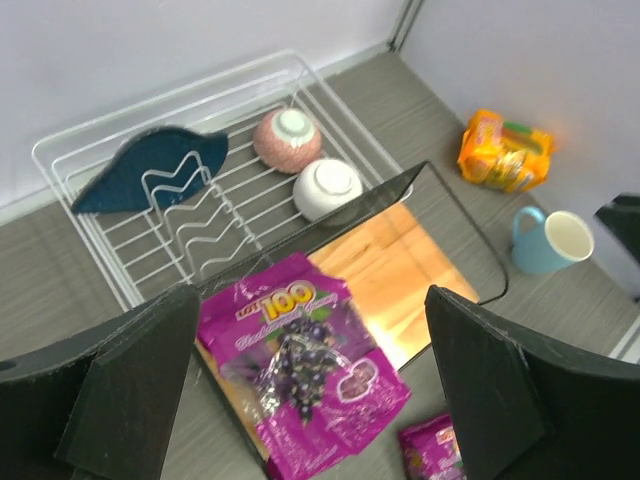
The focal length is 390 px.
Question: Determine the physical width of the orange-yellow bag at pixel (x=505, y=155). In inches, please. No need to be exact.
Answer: 6

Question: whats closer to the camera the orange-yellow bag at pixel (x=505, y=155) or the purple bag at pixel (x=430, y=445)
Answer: purple bag

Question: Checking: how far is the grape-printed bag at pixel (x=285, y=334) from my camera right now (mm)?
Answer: 309

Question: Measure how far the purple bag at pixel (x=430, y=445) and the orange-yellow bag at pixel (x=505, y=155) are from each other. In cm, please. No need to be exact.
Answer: 49

